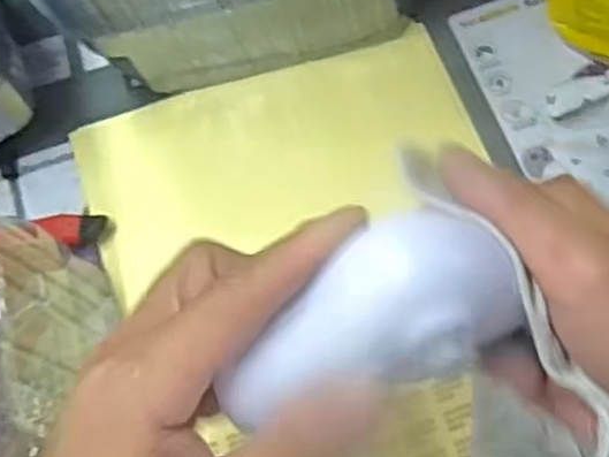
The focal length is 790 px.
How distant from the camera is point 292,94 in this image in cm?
48.7

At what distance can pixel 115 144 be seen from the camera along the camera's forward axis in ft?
1.617

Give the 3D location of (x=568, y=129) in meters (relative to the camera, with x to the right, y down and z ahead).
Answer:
(0.149, -0.056, 0.424)

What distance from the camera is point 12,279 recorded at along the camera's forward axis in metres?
0.374

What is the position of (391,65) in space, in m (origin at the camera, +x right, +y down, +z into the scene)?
(0.055, -0.099, 0.478)

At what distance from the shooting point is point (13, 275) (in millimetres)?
374

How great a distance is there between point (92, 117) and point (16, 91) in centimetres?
5.3

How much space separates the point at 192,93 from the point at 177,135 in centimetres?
3.0

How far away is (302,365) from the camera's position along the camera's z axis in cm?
25.5

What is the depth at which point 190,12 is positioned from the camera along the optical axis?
1.446 feet

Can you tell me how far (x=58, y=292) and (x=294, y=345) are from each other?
0.579 feet

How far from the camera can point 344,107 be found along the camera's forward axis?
47.6 centimetres

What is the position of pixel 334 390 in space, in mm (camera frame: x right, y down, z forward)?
(11, 51, 249)

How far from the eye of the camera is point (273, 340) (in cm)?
25.8

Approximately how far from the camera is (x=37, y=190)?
492 millimetres
